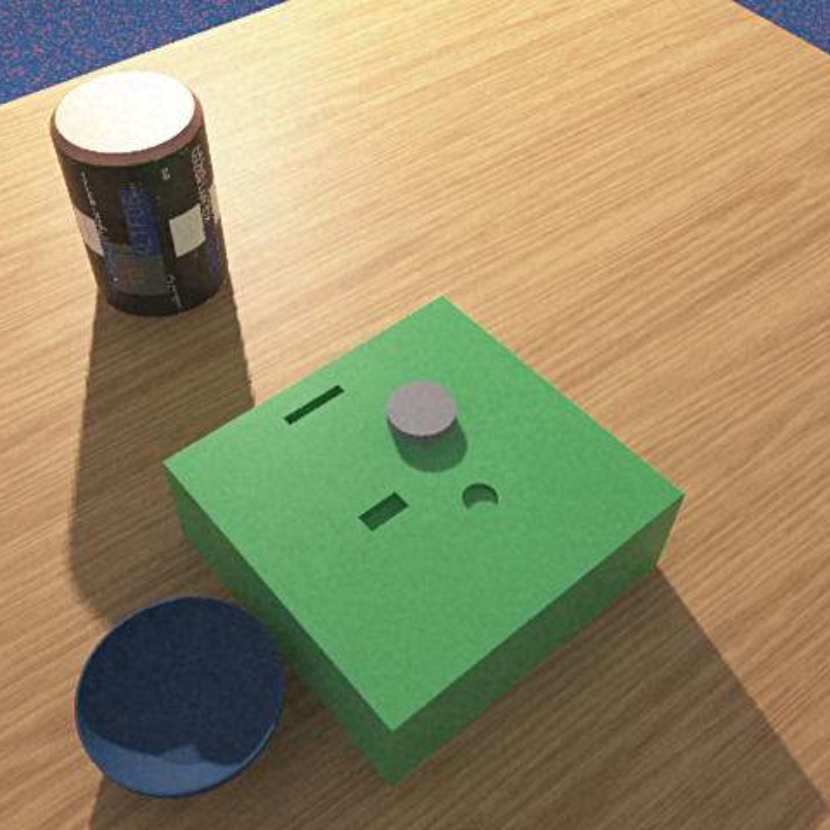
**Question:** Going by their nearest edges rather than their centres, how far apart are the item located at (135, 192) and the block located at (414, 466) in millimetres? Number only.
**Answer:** 116

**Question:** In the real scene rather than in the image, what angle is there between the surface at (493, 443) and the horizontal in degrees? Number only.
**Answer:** 0

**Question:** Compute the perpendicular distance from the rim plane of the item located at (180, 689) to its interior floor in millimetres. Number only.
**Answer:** 27

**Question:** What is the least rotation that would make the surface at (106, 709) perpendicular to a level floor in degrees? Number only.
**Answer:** 43

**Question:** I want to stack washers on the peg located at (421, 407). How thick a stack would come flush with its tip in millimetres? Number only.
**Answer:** 7

